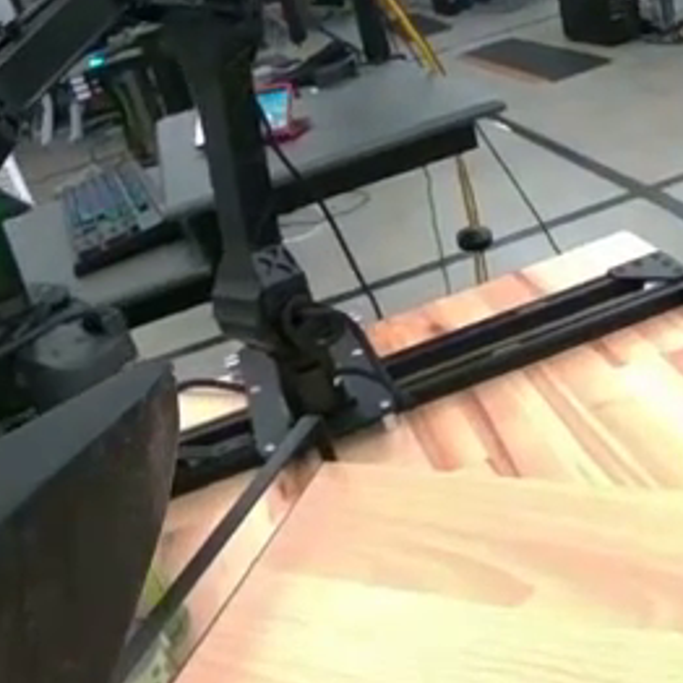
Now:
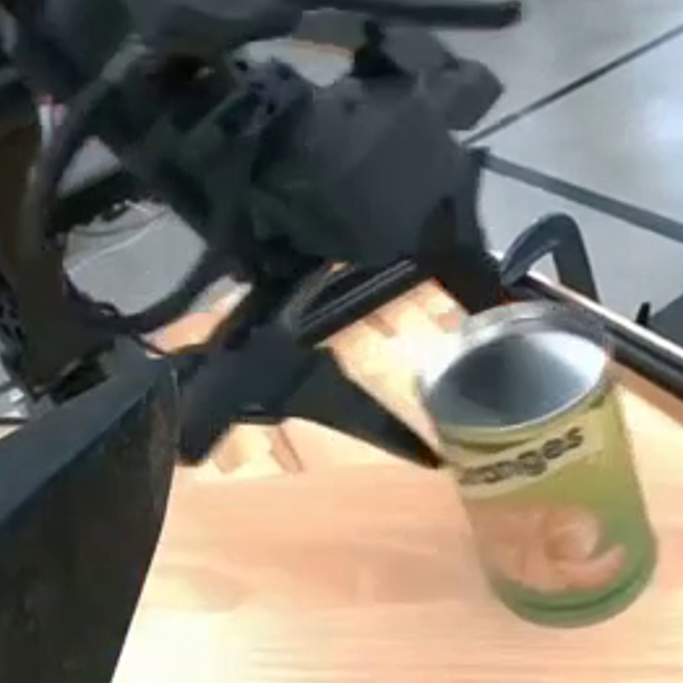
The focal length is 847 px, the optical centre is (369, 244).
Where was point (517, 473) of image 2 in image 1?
out of view
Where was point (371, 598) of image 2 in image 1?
[672, 627]
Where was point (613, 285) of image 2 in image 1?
out of view
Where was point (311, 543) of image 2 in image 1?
[598, 558]
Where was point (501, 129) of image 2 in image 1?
out of view
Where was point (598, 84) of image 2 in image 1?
out of view
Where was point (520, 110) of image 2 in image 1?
out of view
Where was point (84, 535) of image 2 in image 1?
on the gripper
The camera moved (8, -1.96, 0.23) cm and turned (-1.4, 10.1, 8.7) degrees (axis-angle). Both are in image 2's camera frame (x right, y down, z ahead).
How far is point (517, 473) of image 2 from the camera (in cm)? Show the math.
Same point in image 1: out of view, so can't triangulate
Depth ≈ 28.1 cm
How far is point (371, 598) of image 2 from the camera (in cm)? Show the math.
Same point in image 1: (672, 627)
Lens distortion: small
Without the rotation = (672, 627) rotated by (1.4, -10.1, -8.7) degrees = (559, 548)
Disparity in x = 559 - 371 = 188 px
Pixels from centre = 559 - 369 = 190 px
Depth = (focal length * move right - pixels from centre * move ahead) / disparity = (847 * 8 - 190 * 0.23) / 188 = (6776 - 43.7) / 188 = 6732.3 / 188 = 35.8 cm
